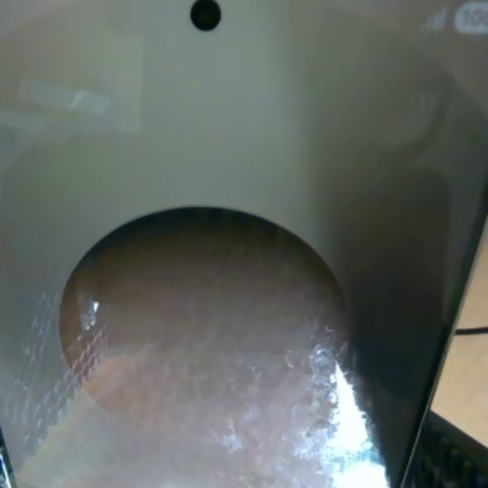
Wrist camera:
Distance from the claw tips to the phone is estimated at 53 millimetres.
